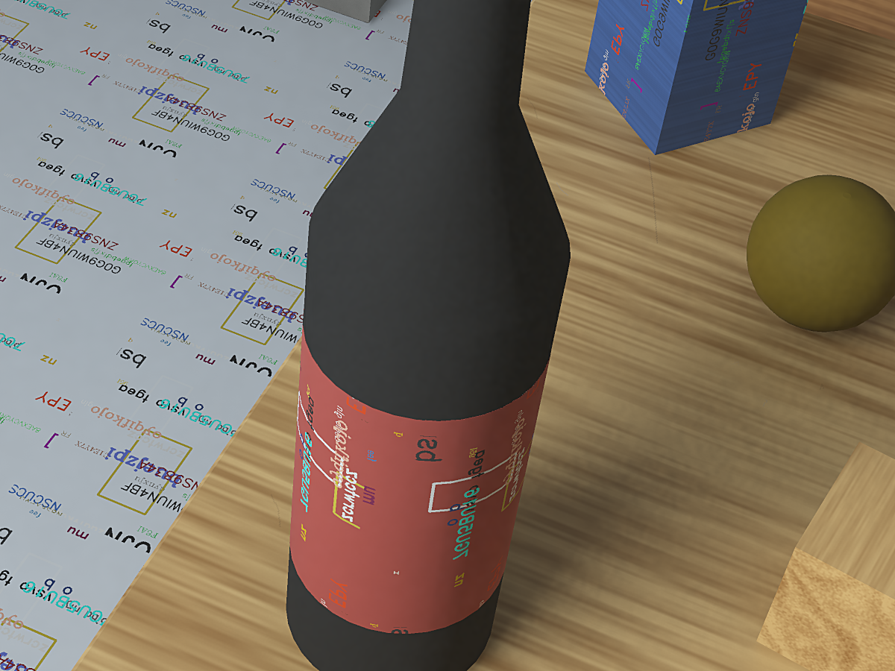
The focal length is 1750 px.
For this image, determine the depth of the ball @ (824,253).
28.0 in
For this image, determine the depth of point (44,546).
55.2 in
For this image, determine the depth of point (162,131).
69.2 in
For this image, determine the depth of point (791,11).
31.4 in
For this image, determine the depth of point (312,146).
69.5 in
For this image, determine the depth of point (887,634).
23.7 in
